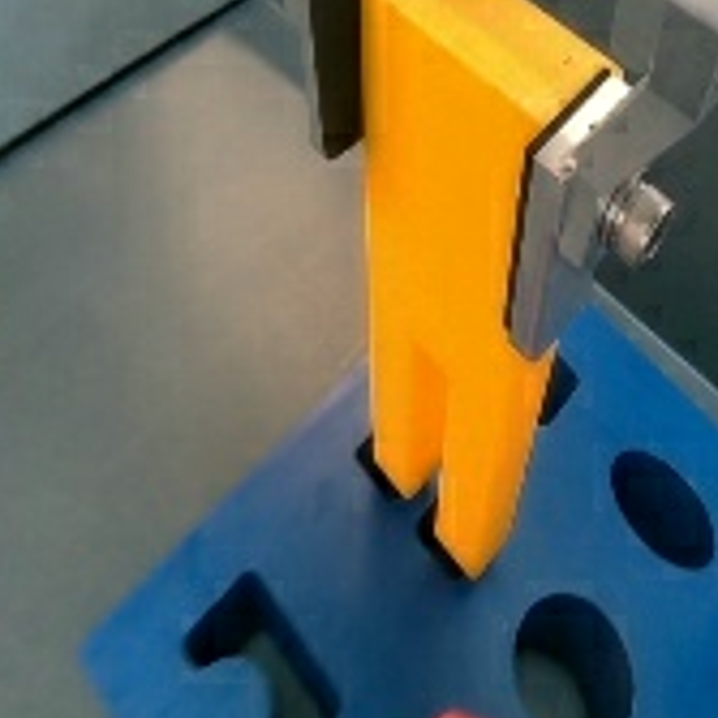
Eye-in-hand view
Input: How far away does pixel (548, 681) sit from the point where this was shot? Answer in centimeters. A rough figure will do. Digits only.
Output: 27
Input: What depth does the camera see pixel (685, 367) at? Answer in centimeters. A rough figure will do. Digits only.
Output: 35
Input: Distance from camera: which is greater, pixel (457, 10) or pixel (298, 664)?
Output: pixel (298, 664)
Input: closer one? pixel (466, 668) / pixel (419, 83)
Output: pixel (419, 83)
Input: Does pixel (573, 552) sit beyond the 10 cm mark from the camera? Return a boolean.
Output: true
Input: How far from pixel (466, 668) is pixel (685, 367)? Answer in centimeters. A rough figure will do. Digits only.
Output: 20
